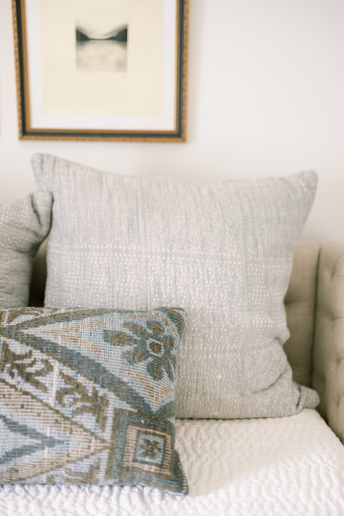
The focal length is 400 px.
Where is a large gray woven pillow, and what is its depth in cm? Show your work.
Position in the image: (187, 272)
Edges: (36, 154), (317, 396)
Span in the image = sqrt((317 - 36)**2 + (396 - 154)**2) = 371 px
Real span ~ 70.0 cm
Depth = focal length * real span / span in the image = 400 * 70.0 / 371 = 75.5 cm
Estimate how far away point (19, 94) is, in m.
0.997
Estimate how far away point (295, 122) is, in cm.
104.0
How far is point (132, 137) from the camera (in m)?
1.029
